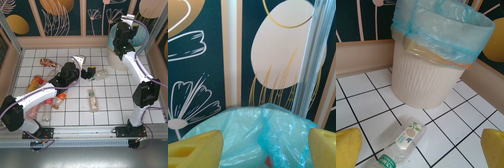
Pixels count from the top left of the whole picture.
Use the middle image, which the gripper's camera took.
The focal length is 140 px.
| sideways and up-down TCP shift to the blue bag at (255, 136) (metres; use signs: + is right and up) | -0.02, -0.14 |
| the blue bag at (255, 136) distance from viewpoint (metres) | 0.27 |
